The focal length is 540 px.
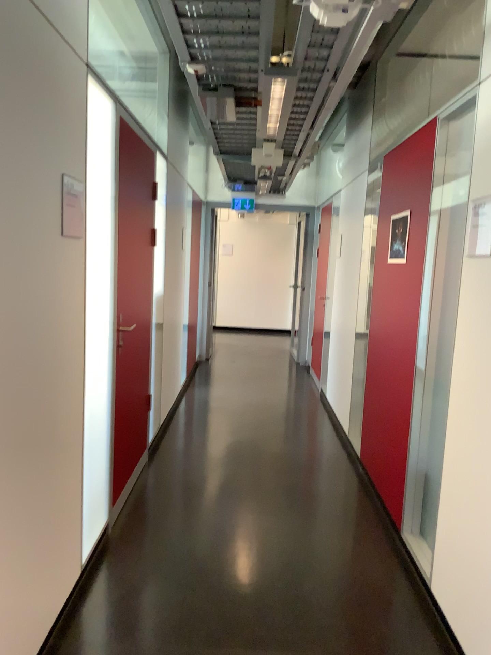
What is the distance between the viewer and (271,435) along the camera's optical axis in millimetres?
4480

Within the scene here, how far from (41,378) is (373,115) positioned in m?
3.44

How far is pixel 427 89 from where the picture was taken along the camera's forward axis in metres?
3.98

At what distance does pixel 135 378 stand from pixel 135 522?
84 cm

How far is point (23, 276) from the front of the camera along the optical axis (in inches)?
62.2

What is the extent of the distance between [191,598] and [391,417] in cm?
147

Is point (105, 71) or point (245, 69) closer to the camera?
point (245, 69)

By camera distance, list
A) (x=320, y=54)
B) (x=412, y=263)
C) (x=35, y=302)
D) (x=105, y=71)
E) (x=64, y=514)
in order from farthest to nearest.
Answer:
1. (x=105, y=71)
2. (x=412, y=263)
3. (x=320, y=54)
4. (x=64, y=514)
5. (x=35, y=302)

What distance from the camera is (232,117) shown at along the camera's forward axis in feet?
10.7

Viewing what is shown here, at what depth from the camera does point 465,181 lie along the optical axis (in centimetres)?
223

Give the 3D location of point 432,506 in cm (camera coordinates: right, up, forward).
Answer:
(86, -83, 250)

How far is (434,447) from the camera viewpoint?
254 centimetres

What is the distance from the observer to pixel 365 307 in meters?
3.89

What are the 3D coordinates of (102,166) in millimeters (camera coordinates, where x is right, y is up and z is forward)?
(-629, 694, 2369)

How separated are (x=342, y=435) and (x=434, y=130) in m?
2.63

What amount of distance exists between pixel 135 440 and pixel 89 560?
3.29 ft

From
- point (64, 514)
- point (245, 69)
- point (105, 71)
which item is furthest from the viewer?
point (105, 71)

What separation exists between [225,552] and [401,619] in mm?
870

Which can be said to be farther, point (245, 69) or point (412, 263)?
point (412, 263)

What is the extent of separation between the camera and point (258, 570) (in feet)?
8.34

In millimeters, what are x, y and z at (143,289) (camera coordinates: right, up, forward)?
(-635, 224, 3336)

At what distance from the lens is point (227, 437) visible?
173 inches

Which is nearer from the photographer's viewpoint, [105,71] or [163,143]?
[105,71]
